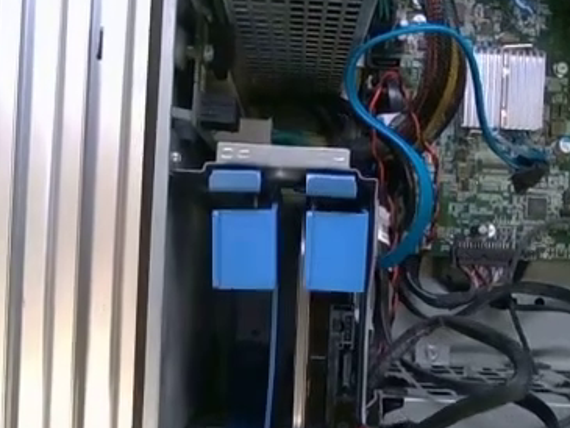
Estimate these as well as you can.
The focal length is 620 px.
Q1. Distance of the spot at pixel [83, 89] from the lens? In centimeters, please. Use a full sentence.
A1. The range from the camera to the spot at pixel [83, 89] is 36.0 centimeters.

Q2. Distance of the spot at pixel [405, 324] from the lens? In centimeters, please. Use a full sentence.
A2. The range from the camera to the spot at pixel [405, 324] is 34.5 centimeters.

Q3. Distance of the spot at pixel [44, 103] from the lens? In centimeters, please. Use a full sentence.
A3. The range from the camera to the spot at pixel [44, 103] is 35.9 centimeters.

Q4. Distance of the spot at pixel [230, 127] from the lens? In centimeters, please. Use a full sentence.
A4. The range from the camera to the spot at pixel [230, 127] is 23.1 centimeters.

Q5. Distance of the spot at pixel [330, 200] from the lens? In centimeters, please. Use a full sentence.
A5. The range from the camera to the spot at pixel [330, 200] is 20.9 centimeters.

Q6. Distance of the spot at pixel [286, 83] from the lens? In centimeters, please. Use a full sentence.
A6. The range from the camera to the spot at pixel [286, 83] is 31.1 centimeters.

